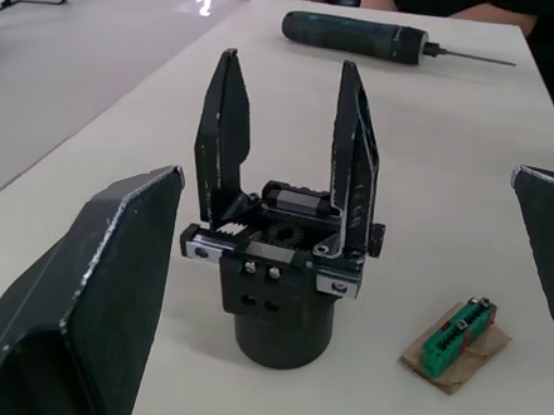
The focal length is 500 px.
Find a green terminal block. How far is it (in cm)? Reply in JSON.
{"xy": [475, 317], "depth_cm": 23.9}
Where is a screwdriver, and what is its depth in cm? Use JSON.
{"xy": [384, 40], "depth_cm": 55.6}
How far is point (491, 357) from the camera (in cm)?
23.7
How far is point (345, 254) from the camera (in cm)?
19.7
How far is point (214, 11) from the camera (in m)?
0.708
